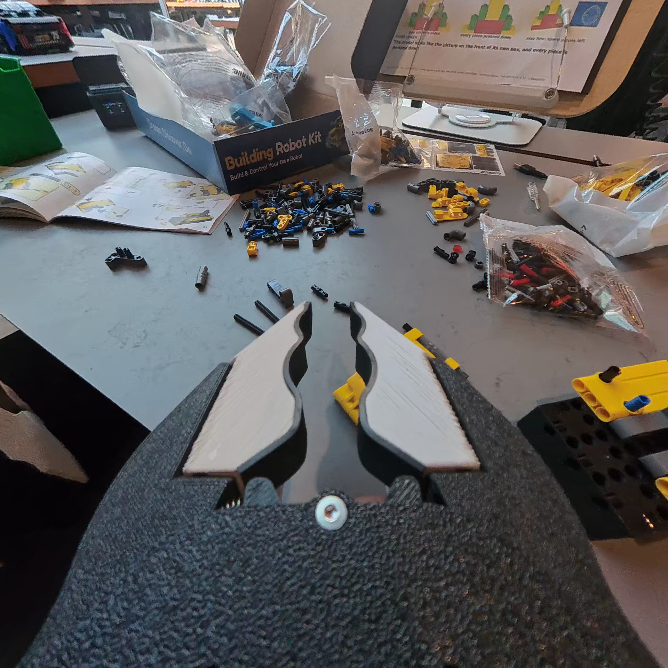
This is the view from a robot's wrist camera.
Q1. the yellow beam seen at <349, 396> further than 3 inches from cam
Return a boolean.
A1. true

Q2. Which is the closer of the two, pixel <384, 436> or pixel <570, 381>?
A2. pixel <384, 436>

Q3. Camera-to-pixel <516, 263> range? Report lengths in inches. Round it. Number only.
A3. 9

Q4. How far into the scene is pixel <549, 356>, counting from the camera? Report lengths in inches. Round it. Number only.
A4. 8

